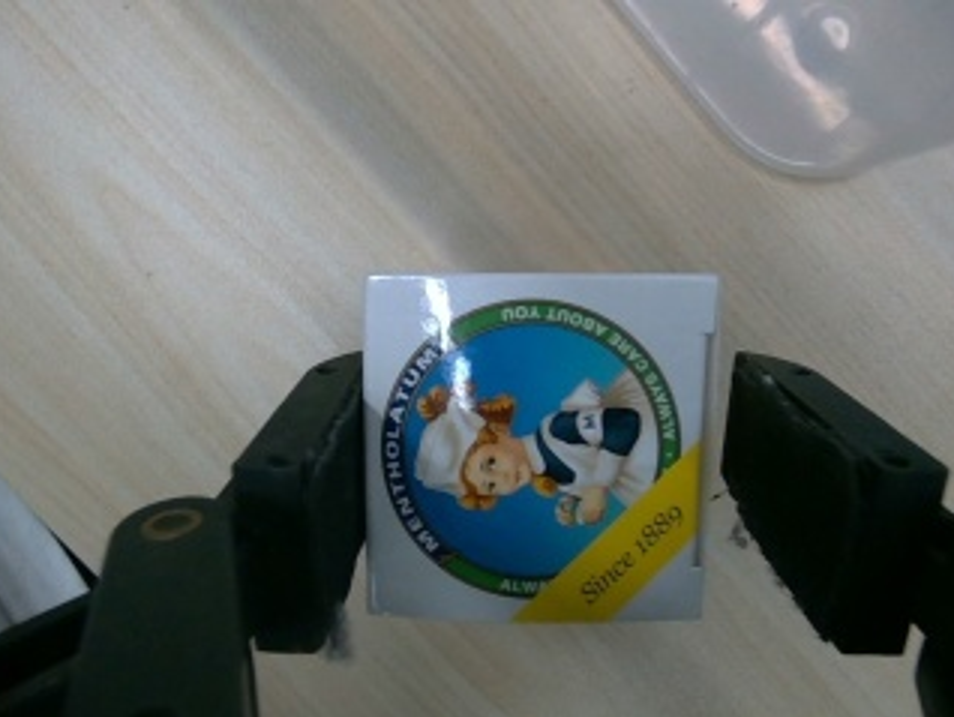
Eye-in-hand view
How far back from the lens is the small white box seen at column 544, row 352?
Around 0.070 meters.
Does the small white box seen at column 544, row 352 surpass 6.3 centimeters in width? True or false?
false
